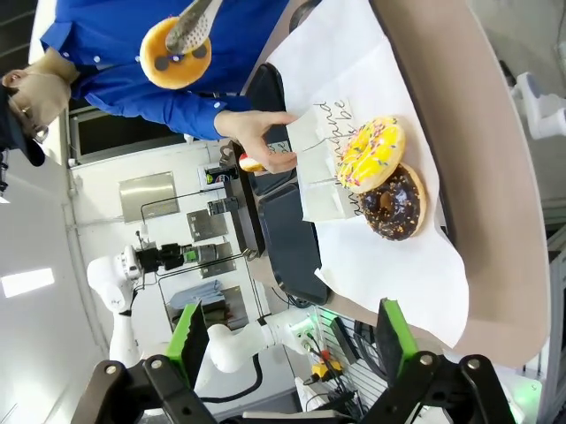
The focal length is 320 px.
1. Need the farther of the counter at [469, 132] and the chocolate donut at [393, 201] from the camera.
The chocolate donut.
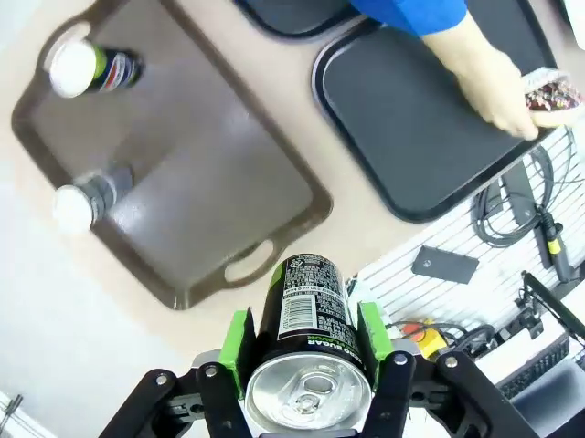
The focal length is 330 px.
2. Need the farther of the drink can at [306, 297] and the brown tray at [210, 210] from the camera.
The brown tray.
